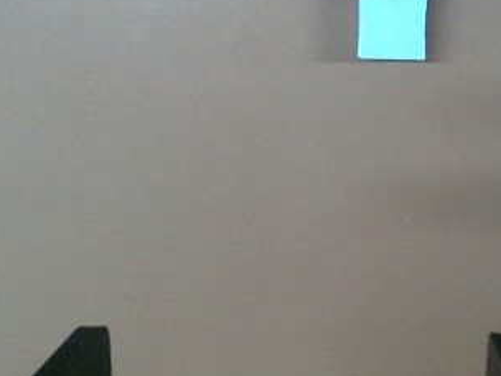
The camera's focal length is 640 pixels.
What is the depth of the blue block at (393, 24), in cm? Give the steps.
Real size ~ 5.7 cm
Edges: (360, 23), (426, 25)
Apparent size = sqrt((426 - 360)**2 + (25 - 23)**2) = 66 px
Distance from the camera = focal length * real size / apparent size = 640 * 5.7 / 66 = 55.3 cm
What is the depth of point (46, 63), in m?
0.63
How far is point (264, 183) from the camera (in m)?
0.64
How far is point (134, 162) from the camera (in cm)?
63.9
